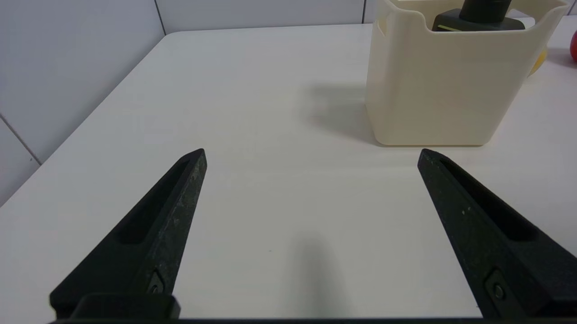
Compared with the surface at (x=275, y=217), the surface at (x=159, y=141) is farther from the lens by 8.4cm.
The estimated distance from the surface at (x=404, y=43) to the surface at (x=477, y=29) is 7.0cm.
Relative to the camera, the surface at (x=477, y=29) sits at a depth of 23.3cm.
